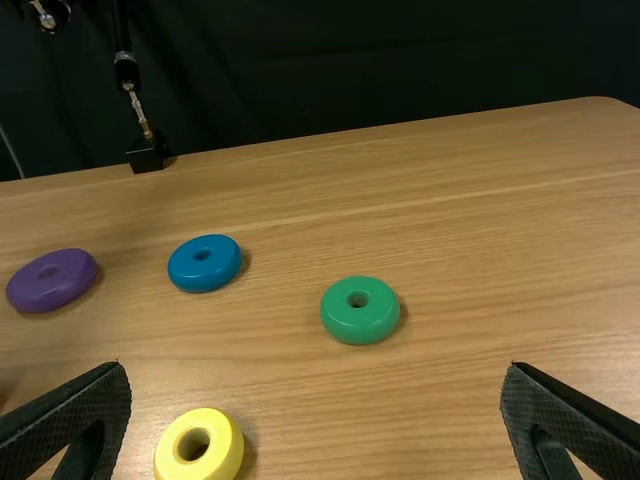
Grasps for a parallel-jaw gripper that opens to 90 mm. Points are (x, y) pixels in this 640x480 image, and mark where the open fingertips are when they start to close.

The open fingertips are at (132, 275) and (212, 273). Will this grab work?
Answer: No

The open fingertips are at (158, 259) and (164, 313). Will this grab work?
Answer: No

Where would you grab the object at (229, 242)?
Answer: [[160, 285], [251, 251]]

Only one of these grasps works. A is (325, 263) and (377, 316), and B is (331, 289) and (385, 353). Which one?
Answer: B

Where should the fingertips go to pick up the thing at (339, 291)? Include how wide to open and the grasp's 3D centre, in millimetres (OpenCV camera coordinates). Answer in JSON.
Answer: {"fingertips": [[307, 320], [413, 313]], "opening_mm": 79, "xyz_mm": [34, 56, 291]}

